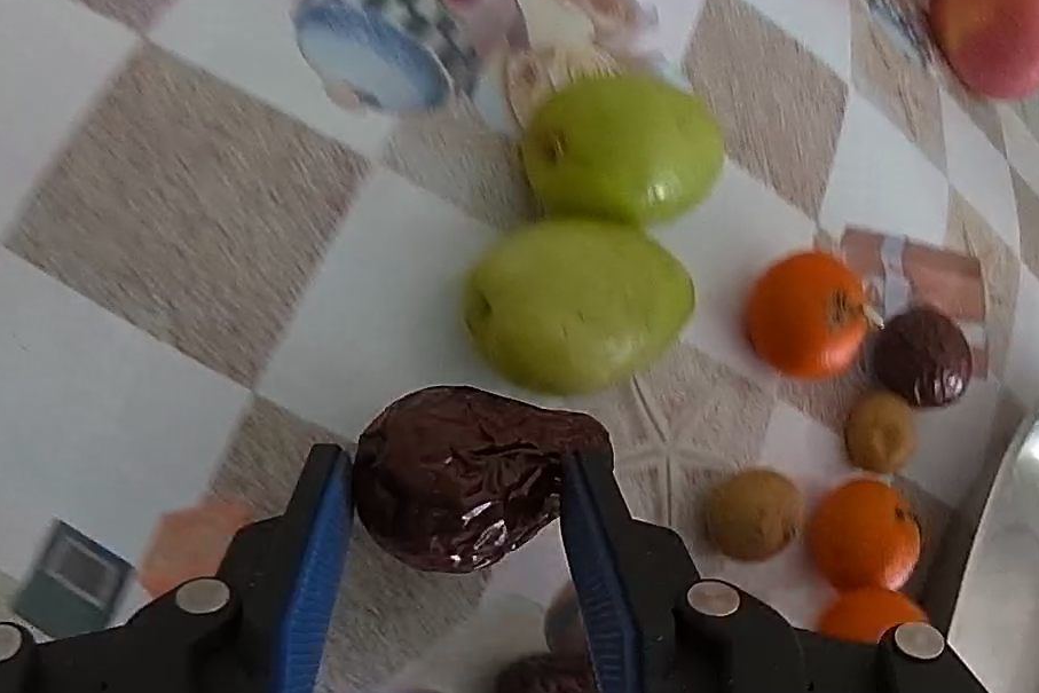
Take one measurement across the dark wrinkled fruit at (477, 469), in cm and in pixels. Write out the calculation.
Real span ≈ 3.1 cm
Edge pixels: (454, 572), (495, 394)
Span in the image = √((495 - 454)² + (572 - 394)²) = 183 px
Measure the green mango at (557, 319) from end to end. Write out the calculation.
Real span ≈ 4.2 cm
Edge pixels: (502, 375), (644, 234)
Span in the image = √((644 - 502)² + (375 - 234)²) = 200 px
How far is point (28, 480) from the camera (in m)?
0.119
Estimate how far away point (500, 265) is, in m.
0.137
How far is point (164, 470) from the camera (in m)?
0.130
